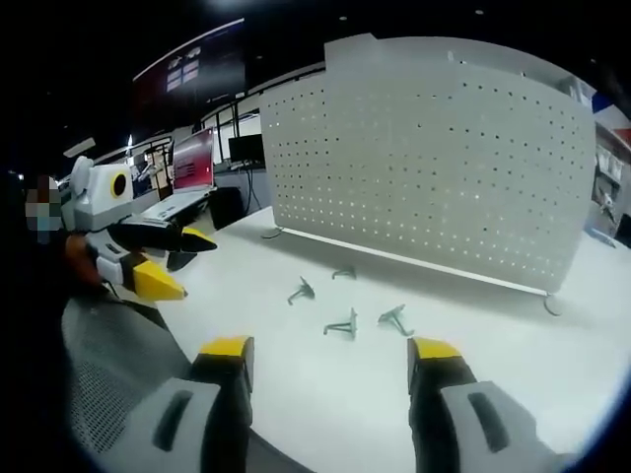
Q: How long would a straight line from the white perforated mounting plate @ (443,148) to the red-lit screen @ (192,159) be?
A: 33.4 inches
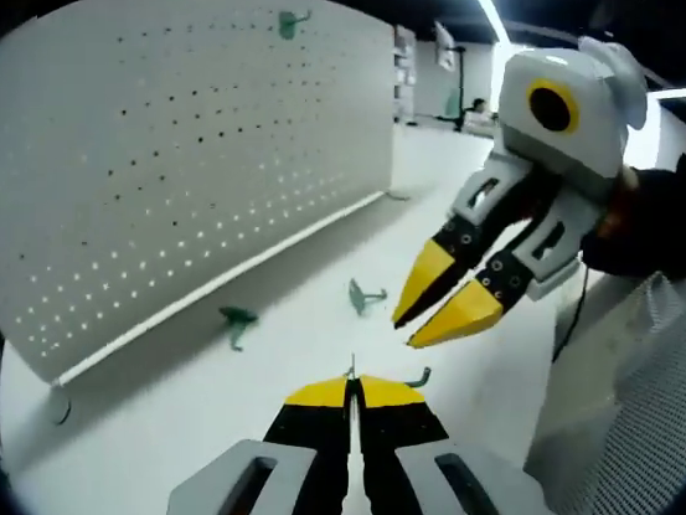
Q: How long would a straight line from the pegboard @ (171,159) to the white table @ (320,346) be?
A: 9.4 inches
